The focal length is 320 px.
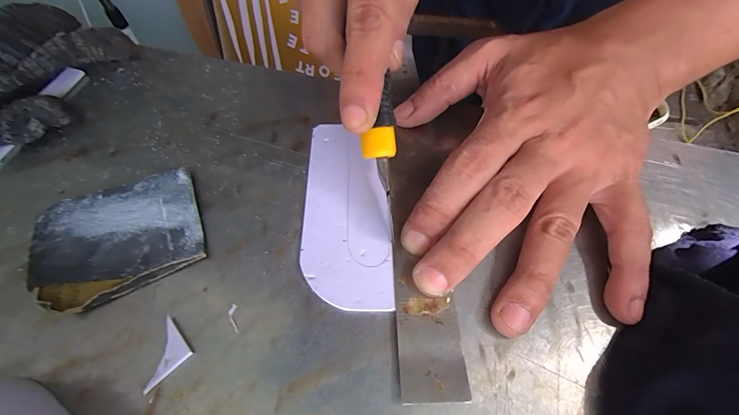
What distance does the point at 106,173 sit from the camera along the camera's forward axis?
0.173 m

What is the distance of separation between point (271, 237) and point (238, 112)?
9.2 centimetres

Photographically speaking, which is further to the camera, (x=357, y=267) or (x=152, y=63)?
(x=152, y=63)

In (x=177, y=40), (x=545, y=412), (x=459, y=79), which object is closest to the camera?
(x=545, y=412)

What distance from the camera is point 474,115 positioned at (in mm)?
210

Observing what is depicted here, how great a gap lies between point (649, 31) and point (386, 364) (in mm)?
202

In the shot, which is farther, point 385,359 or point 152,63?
point 152,63

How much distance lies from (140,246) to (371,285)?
4.33 inches

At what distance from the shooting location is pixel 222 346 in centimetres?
12.9

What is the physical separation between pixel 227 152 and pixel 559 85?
0.177 metres

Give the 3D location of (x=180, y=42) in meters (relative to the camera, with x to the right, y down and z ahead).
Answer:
(-0.733, -0.641, 1.233)

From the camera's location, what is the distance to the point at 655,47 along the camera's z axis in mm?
157

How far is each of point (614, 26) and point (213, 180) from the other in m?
0.225

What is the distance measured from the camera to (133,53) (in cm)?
22.3

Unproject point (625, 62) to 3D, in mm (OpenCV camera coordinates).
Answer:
(126, -71, 156)

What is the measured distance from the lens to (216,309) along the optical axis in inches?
5.38

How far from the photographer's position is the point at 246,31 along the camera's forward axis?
82.6cm

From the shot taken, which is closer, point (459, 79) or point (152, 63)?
point (459, 79)

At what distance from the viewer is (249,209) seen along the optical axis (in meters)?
0.163

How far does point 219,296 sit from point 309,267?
0.041m

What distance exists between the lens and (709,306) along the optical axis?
0.378 ft

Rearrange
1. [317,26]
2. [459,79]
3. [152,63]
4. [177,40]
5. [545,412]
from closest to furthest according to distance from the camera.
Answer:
[545,412] → [317,26] → [459,79] → [152,63] → [177,40]

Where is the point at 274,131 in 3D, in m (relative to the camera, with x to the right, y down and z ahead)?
(-0.057, -0.046, 0.190)
